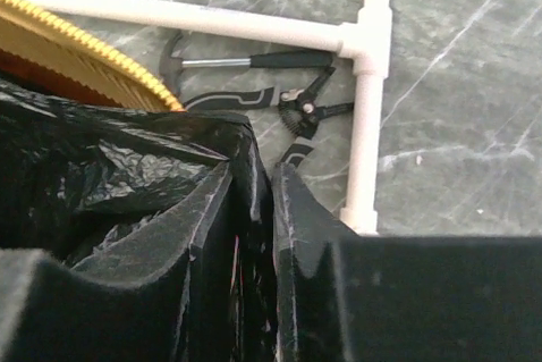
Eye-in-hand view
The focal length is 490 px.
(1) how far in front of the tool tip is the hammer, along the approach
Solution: around 26.9 centimeters
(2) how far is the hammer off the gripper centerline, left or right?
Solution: right 3.0 centimeters
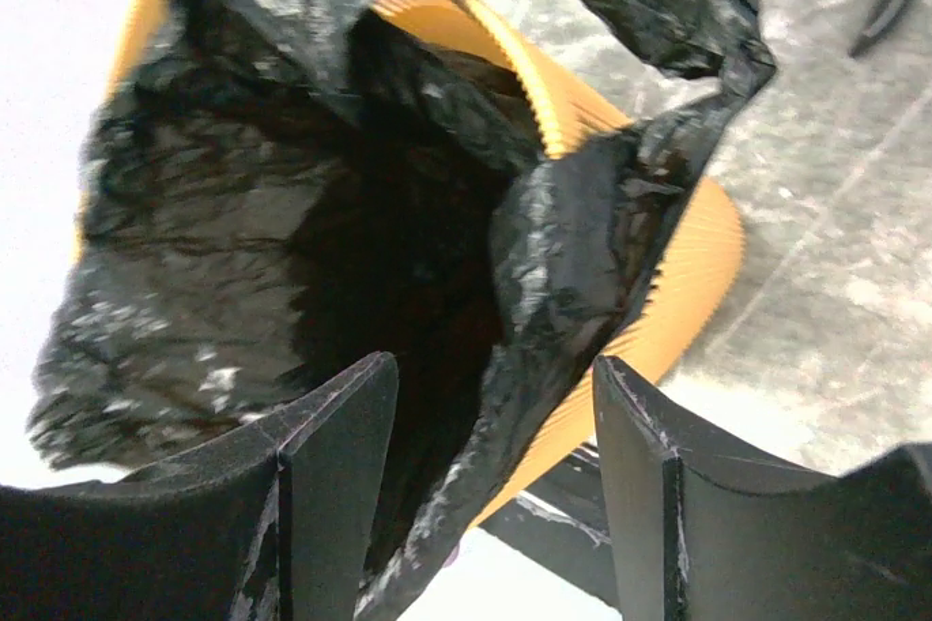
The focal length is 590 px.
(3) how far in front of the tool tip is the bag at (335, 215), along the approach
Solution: around 8.9 centimeters
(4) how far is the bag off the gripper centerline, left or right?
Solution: left 6.6 centimeters
